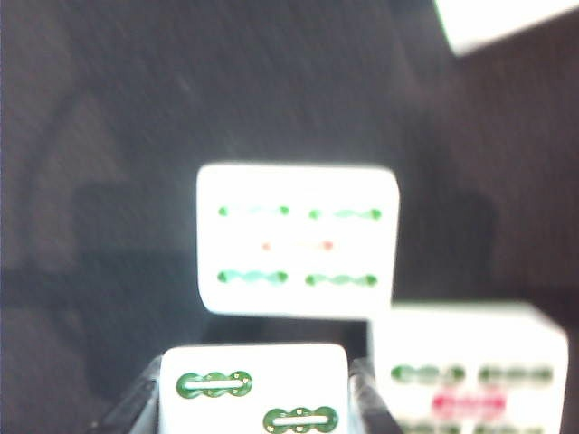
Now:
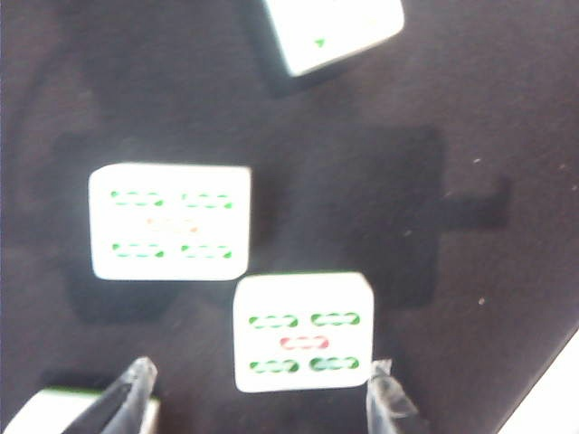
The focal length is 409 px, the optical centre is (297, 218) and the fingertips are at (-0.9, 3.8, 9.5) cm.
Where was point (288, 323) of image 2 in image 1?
[447, 377]
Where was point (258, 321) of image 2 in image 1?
[406, 372]
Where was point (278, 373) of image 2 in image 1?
out of view
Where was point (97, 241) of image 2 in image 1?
[203, 263]
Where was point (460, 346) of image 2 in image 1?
out of view
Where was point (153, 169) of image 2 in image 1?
[275, 168]
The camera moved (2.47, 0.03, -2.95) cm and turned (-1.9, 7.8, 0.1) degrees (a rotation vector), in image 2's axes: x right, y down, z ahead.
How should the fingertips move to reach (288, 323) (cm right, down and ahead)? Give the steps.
Same point in image 1: (447, 377)
Lens distortion: small
Corrected for the turn = (447, 377) rotated by (1.9, -7.8, -0.1) degrees = (385, 356)
Disparity in x = 385 - 288 = 97 px
Pixels from centre = 385 - 297 = 88 px
Depth = (focal length * move right - pixels from centre * move ahead) / disparity = (409 * 2.47 - 88 * (-2.95)) / 97 = (1010.23 - (-259.6)) / 97 = 1269.83 / 97 = 13.1 cm
Right of the camera = (x - centre x) * depth / focal length = (288 - 297) * 13.1 / 409 = -0.3 cm
Down from the camera = (y - centre y) * depth / focal length = (323 - 218) * 13.1 / 409 = 3.4 cm
Offset = (right, down, depth) - fingertips = (-0.3, 3.4, 13.1) - (-0.9, 3.8, 9.5) = (0.6, -0.4, 3.6) cm
Between the fingers? no
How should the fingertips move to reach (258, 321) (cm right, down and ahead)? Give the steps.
Same point in image 1: (406, 372)
Lens distortion: small
Corrected for the turn = (406, 372) rotated by (1.9, -7.8, -0.1) degrees = (347, 353)
Disparity in x = 347 - 258 = 89 px
Pixels from centre = 347 - 297 = 50 px
Depth = (focal length * move right - pixels from centre * move ahead) / disparity = (409 * 2.47 - 50 * (-2.95)) / 89 = (1010.23 - (-147.5)) / 89 = 1157.73 / 89 = 13.0 cm
Right of the camera = (x - centre x) * depth / focal length = (258 - 297) * 13.0 / 409 = -1.2 cm
Down from the camera = (y - centre y) * depth / focal length = (321 - 218) * 13.0 / 409 = 3.3 cm
Offset = (right, down, depth) - fingertips = (-1.2, 3.3, 13.0) - (-0.9, 3.8, 9.5) = (-0.3, -0.5, 3.5) cm
Between the fingers? no
